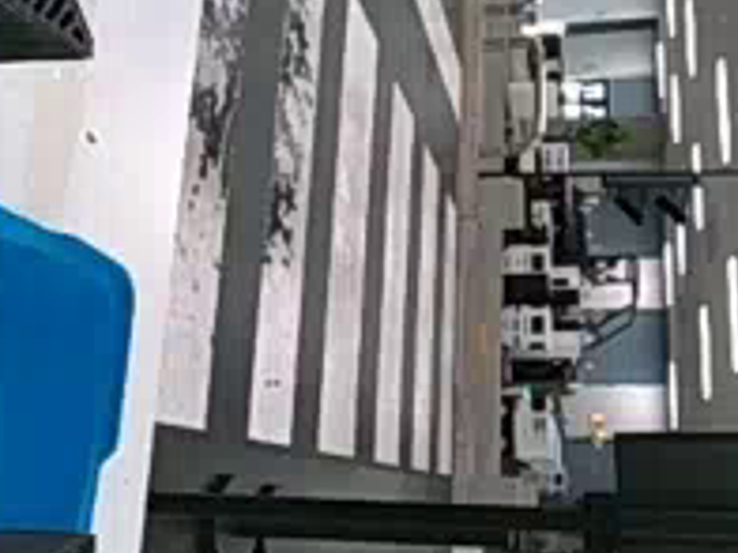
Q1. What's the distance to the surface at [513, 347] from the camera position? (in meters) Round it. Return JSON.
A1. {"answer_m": 6.9}

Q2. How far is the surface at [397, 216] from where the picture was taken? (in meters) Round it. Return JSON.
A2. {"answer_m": 4.7}

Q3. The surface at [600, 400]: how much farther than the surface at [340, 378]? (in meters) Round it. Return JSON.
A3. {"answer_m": 3.2}

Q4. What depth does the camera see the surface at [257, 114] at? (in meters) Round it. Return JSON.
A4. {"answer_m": 2.9}

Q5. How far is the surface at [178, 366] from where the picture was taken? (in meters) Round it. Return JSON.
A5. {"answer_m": 2.3}

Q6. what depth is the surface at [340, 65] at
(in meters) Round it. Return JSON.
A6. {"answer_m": 3.8}

